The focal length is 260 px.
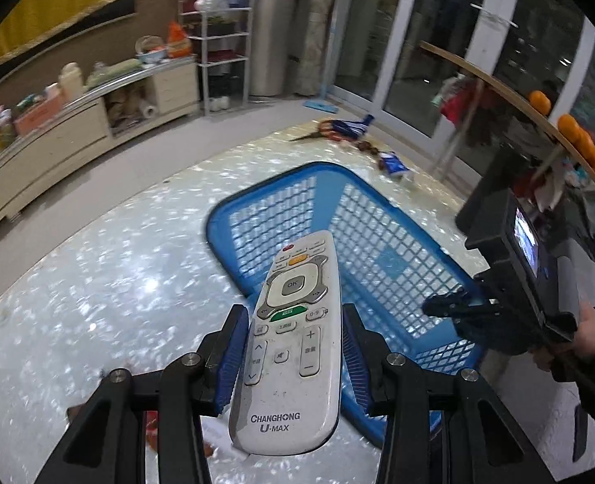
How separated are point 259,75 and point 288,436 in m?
1.971

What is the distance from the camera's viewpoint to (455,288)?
232mm

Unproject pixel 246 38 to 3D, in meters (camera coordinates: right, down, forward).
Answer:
(-0.321, -1.299, 1.216)

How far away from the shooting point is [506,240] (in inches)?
5.08

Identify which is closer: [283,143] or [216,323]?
[216,323]

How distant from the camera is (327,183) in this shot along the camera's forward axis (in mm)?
294

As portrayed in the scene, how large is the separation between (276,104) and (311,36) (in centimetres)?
62.3

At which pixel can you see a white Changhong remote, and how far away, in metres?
(291, 343), 0.099 metres

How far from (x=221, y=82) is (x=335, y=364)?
1.887m

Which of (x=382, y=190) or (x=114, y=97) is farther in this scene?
(x=114, y=97)

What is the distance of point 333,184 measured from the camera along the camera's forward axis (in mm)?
294

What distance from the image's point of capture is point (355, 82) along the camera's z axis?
1837 millimetres

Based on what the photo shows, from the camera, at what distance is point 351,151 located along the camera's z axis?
57.7cm

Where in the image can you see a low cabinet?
(74, 110)

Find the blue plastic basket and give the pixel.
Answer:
(385,235)

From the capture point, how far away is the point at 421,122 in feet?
5.271

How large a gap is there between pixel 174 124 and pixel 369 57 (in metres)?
1.563

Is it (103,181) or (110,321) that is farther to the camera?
(103,181)

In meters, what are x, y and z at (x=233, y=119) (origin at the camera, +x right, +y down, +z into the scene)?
(-0.417, -0.796, 1.492)

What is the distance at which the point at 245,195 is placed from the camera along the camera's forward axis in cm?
24.2
